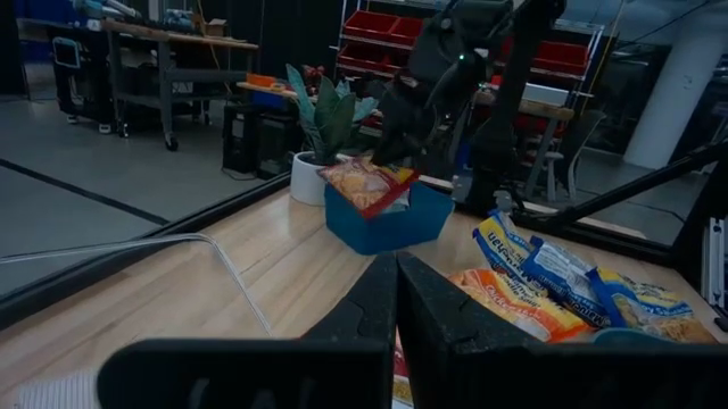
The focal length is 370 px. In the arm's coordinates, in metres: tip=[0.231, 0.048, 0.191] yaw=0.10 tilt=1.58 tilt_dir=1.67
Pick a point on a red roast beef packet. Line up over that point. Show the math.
Red roast beef packet: at (364, 183)
Where the gripper would land: below the picture
Error right in the picture ≈ 0.001 m
Error up in the picture ≈ 0.398 m
Picture right, in the arm's axes = (cos(yaw), sin(yaw)) = (cos(0.10), sin(0.10)) = (0.995, 0.100)
Picture up, in the arm's axes = (-sin(yaw), cos(yaw)) = (-0.100, 0.995)
Move = error right · picture right + error up · picture up = 0.001 · (0.995, 0.100) + 0.398 · (-0.100, 0.995) = (-0.039, 0.396) m
New position = tip + move = (0.231, 0.048) + (-0.039, 0.396) = (0.192, 0.444) m
Distance to move = √((-0.039)² + 0.396²) = 0.398 m
Lined up to begin with (within 0.02 m)? 0.398 ≥ 0.02, so no
